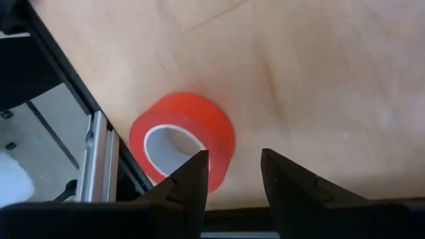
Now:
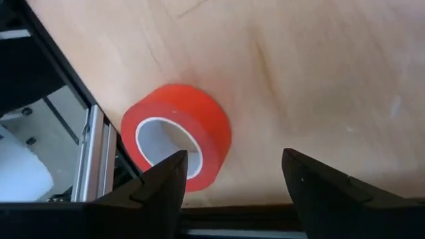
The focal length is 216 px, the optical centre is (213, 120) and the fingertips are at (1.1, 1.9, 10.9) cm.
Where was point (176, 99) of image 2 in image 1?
[184, 107]
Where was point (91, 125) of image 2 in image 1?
[95, 131]
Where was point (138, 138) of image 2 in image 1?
[146, 145]
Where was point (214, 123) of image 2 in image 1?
[220, 129]
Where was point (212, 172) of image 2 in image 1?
[220, 176]
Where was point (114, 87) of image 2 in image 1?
[120, 94]
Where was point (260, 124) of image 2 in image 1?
[262, 130]
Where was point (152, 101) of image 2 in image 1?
[161, 109]
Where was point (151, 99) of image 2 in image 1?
[160, 107]
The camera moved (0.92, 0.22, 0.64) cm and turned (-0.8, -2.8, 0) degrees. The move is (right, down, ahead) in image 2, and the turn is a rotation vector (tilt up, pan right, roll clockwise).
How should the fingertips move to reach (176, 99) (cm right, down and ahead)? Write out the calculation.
In image 1: (184, 107)
Lens distortion: small
Without the rotation = (184, 107) rotated by (0.8, 2.8, 0) degrees = (195, 104)
Disparity in x = 195 − 176 = 19 px
Pixels from centre = 195 − 213 = -18 px
Depth = (focal length × move right − pixels from centre × move ahead) / disparity = (216 × 0.92 − (-18) × 0.64) / 19 = (198.72 − (-11.52)) / 19 = 210.24 / 19 = 11.1 cm
Right of the camera = (x − centre x) × depth / focal length = (176 − 213) × 11.1 / 216 = -1.9 cm
Down from the camera = (y − centre y) × depth / focal length = (99 − 120) × 11.1 / 216 = -1.1 cm
From the fingertips = (right, down, depth) − fingertips = (-1.9, -1.1, 11.1) − (1.1, 1.9, 10.9) = (-3.0, -3.0, 0.2) cm
Between the fingers? no
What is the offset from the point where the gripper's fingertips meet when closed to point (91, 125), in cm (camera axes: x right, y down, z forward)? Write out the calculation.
In image 1: (95, 131)
Lens distortion: small, but the parallax is too slight for a reliable depth
Depth ≈ 15.4 cm
Right of the camera = (x − centre x) × depth / focal length = (91 − 213) × 15.4 / 216 = -8.7 cm
Down from the camera = (y − centre y) × depth / focal length = (125 − 120) × 15.4 / 216 = 0.4 cm
From the fingertips = (right, down, depth) − fingertips = (-8.7, 0.4, 15.4) − (1.1, 1.9, 10.9) = (-9.8, -1.5, 4.5) cm
Between the fingers? no
